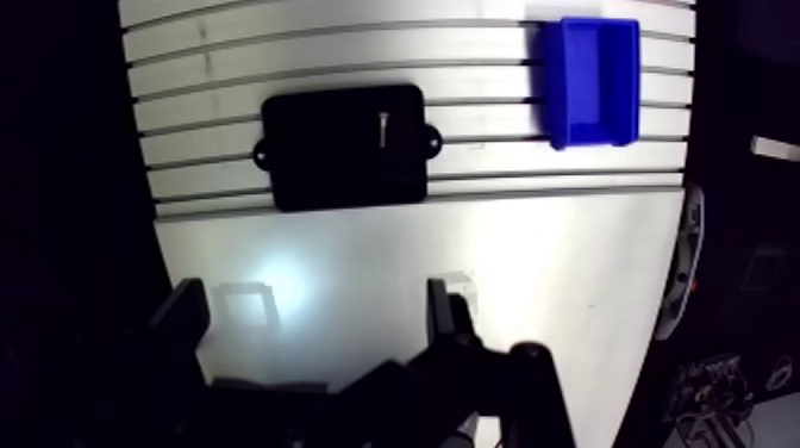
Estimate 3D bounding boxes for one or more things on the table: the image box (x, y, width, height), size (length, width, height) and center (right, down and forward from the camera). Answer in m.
blue plastic bin: [544, 18, 96, 131], [0.162, 0.114, 0.074], [0.236, -0.177, 0.513] m

